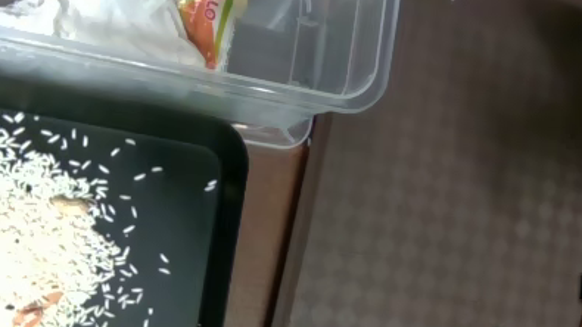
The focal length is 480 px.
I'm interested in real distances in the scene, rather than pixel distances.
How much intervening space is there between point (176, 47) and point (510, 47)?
260mm

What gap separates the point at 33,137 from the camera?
10.95 inches

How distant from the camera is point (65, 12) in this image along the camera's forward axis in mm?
257

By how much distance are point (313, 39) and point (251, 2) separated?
1.89 inches

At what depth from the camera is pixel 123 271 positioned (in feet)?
0.923

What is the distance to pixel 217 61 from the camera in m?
0.288

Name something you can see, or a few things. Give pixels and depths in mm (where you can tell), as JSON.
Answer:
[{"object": "black tray", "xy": [192, 289], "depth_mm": 291}, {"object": "brown serving tray", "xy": [428, 246], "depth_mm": 339}, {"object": "clear tub", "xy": [339, 41]}]

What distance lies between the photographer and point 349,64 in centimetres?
24.1

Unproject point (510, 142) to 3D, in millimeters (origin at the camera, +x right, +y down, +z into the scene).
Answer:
(165, -16, 369)

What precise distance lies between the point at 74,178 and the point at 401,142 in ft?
0.717

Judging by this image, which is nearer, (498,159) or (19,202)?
(19,202)

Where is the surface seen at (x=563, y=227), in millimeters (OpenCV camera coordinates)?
(208, 50, 372)

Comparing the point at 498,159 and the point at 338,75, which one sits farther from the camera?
the point at 498,159

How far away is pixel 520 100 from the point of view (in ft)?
1.237

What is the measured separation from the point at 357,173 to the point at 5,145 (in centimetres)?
22.2

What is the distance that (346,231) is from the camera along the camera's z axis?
1.063 feet

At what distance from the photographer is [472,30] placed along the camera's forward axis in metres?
0.374

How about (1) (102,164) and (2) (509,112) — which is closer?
(1) (102,164)
